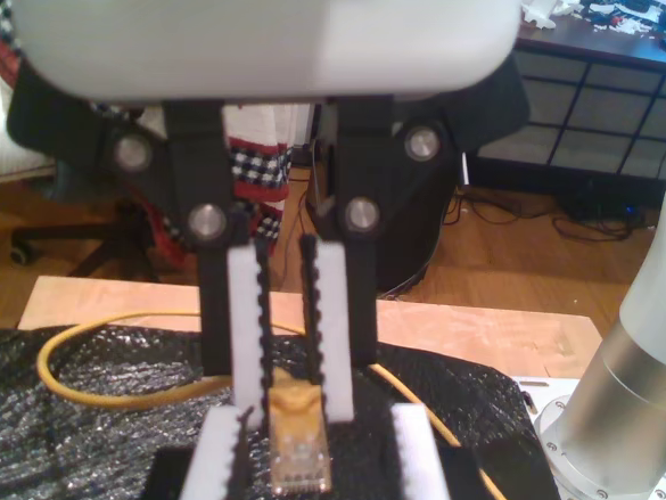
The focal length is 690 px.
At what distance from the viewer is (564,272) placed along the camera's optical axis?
2372 mm

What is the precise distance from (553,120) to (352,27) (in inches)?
103.66

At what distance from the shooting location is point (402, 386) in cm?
53.8

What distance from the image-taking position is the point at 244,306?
5.83 inches

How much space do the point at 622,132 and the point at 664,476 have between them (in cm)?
223.8

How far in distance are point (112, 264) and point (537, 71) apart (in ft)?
5.212

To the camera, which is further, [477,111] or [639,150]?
[639,150]

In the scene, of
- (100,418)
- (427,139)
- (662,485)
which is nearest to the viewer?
(427,139)

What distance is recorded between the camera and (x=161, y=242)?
1.338 m

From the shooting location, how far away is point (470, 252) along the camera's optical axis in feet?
7.766

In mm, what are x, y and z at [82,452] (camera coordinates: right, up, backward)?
(-161, -130, -447)

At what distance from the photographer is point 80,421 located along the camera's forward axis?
0.467 meters

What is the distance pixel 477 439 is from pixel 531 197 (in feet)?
7.786

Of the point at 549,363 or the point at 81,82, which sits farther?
the point at 549,363

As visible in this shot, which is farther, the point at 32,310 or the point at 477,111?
the point at 32,310

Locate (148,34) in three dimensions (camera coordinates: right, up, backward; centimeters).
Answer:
(-3.0, 3.5, -11.3)

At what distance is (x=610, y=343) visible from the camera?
0.555 metres

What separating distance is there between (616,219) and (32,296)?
8.189 feet

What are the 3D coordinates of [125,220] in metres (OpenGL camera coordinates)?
(-0.544, 0.078, -1.832)

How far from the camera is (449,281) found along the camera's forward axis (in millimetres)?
2211

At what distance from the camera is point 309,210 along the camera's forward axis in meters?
2.285

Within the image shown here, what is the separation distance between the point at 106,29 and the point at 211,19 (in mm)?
17

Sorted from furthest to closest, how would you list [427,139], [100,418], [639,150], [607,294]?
[639,150] → [607,294] → [100,418] → [427,139]
